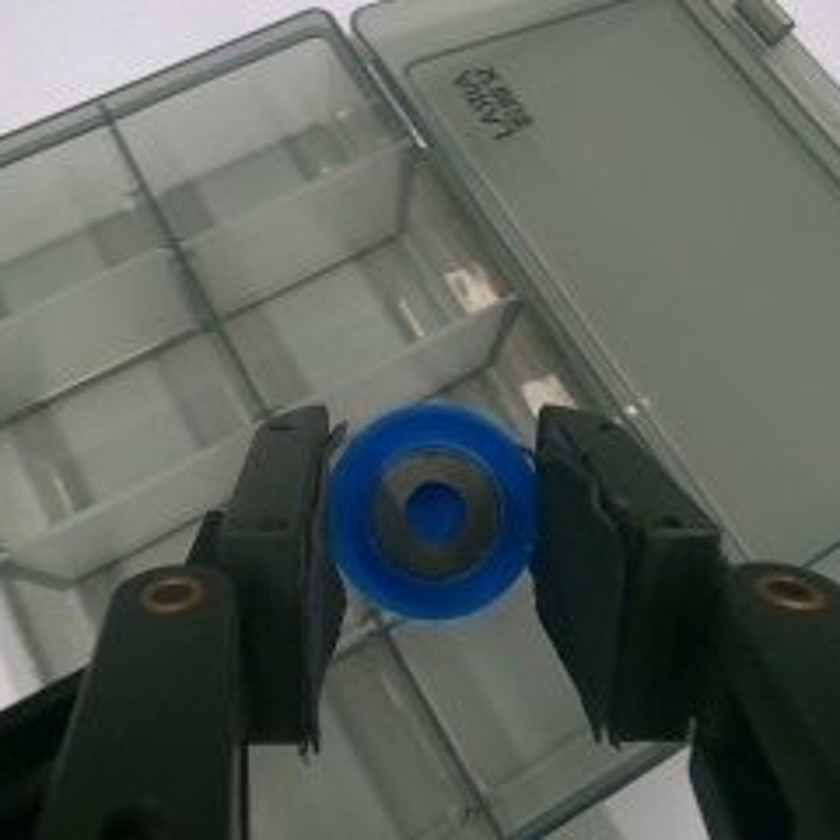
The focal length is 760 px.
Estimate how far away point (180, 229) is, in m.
0.227
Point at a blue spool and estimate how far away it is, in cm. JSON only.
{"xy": [425, 432], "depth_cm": 9.2}
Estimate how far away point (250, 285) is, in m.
0.207
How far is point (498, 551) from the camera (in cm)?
9.2
